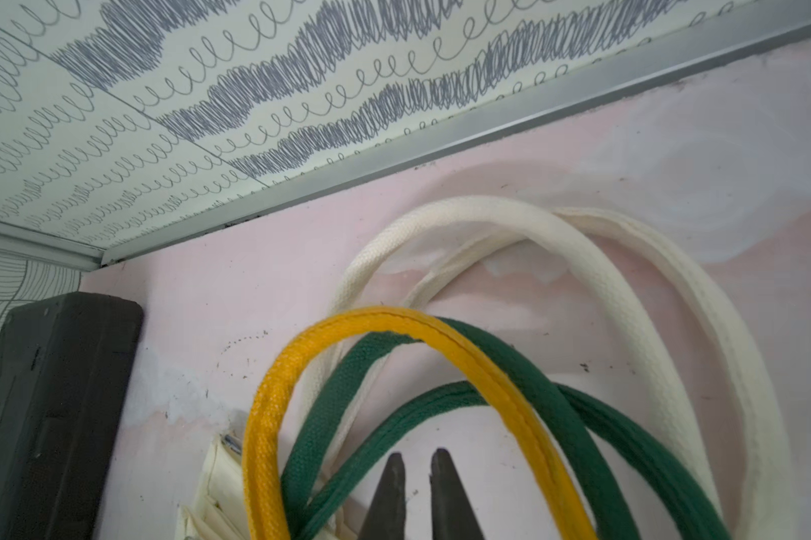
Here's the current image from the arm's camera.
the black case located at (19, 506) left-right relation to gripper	Left
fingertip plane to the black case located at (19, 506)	9.6cm
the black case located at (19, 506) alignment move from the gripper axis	Left: 30.8cm, down: 18.0cm
